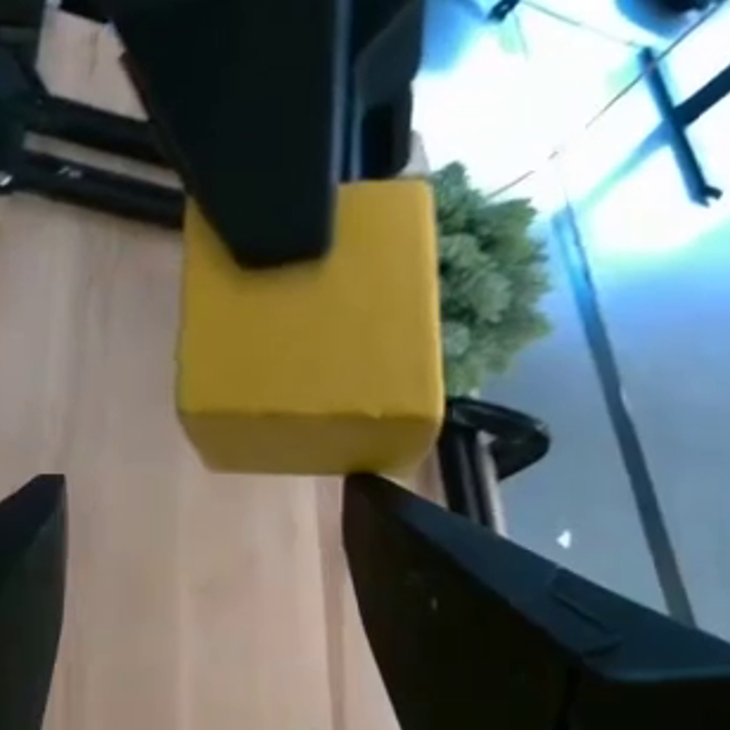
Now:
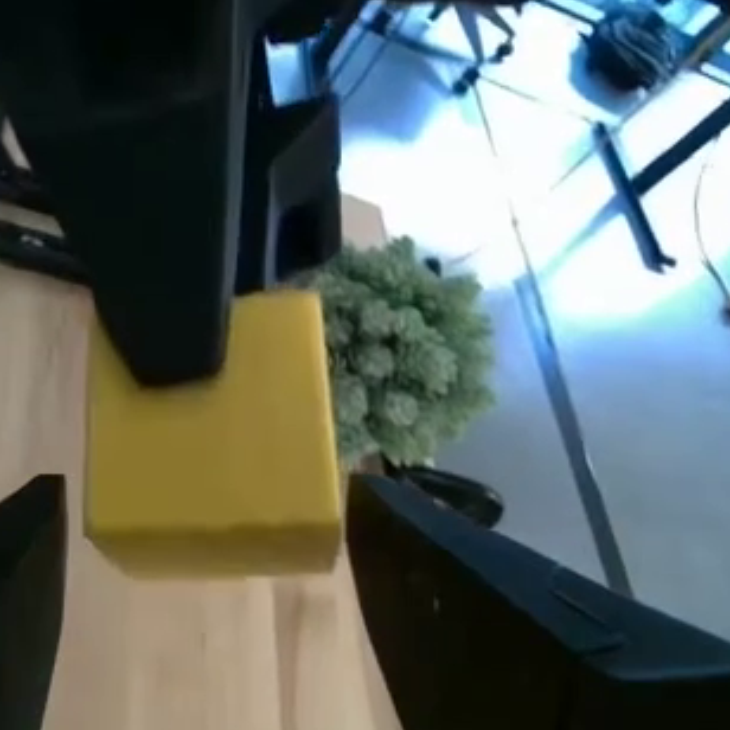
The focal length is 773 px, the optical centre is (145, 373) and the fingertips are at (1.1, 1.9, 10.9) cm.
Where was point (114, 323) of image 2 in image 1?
[215, 206]
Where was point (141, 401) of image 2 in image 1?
[242, 283]
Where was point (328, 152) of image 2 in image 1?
[411, 48]
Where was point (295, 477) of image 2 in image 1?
[397, 368]
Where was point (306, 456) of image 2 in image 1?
[409, 347]
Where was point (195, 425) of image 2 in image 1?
[297, 309]
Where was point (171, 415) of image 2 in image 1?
[274, 298]
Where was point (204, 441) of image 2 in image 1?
[306, 326]
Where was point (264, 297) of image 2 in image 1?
[366, 183]
